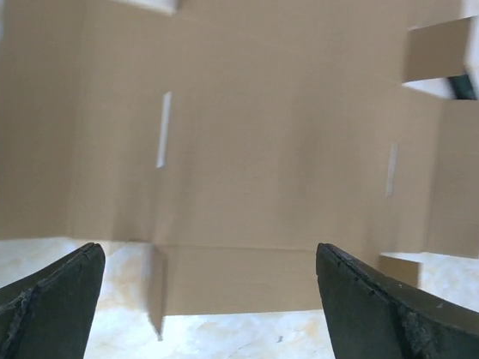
How far does the hand need to go straight ahead to be even with the cardboard at x=312, y=154?
[A] 0.121 m
[B] 0.185 m
[C] 0.079 m
B

Give the horizontal offset in the image from the fingertips to the cardboard at x=312, y=154.
[A] left: 0.100 m
[B] right: 0.100 m
B

